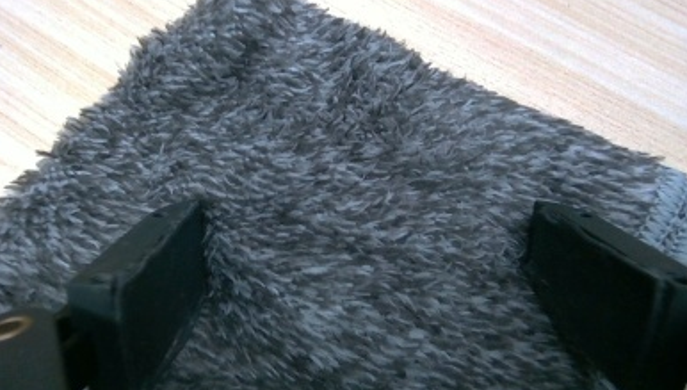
Please report the distance between the lens and the surface at (378, 56). Report lengths in cm. Tell me briefly.
Answer: Close to 10 cm.
quick q: the surface at (428, 373) under 3 cm from the cam?
Answer: no
Estimate the true distance between the surface at (40, 50) and the grey cloth at (356, 202). Report lengths in cm. Tell me briefly.
Answer: Best guess: 12 cm.
